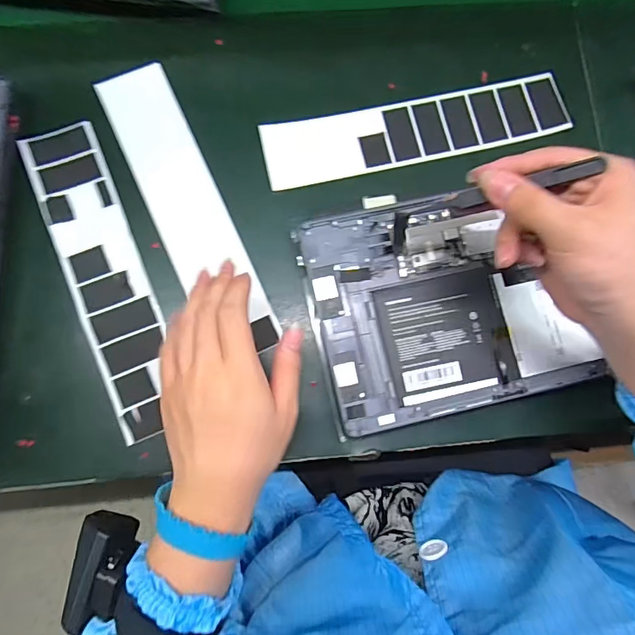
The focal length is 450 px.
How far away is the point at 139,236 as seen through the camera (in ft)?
1.22

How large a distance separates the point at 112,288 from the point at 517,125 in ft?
1.23

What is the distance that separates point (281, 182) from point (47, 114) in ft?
0.67

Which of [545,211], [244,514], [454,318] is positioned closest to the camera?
[545,211]

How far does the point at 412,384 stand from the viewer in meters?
0.34

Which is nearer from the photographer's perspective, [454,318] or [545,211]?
[545,211]

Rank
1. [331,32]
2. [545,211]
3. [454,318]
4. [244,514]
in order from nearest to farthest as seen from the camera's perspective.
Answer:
[545,211] → [244,514] → [454,318] → [331,32]

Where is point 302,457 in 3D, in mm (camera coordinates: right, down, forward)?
(-12, 110, 357)

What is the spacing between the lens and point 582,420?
361 millimetres

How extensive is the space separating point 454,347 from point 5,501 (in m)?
1.07

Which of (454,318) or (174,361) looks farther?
(454,318)

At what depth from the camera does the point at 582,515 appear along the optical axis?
0.37 m

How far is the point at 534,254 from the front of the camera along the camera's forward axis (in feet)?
0.92

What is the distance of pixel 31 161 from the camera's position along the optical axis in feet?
1.23

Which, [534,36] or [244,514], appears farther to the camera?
[534,36]

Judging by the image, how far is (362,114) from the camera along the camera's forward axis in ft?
1.30

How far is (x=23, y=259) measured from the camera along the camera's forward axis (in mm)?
378

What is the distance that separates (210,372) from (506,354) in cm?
22.3

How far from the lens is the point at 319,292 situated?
34.5cm

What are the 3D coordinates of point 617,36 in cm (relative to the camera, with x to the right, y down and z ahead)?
(27.7, -26.0, 41.7)

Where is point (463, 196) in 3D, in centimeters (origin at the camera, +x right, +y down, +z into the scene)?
(9.0, -7.5, 27.9)

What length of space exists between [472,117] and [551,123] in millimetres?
70

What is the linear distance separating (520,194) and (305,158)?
0.19 meters
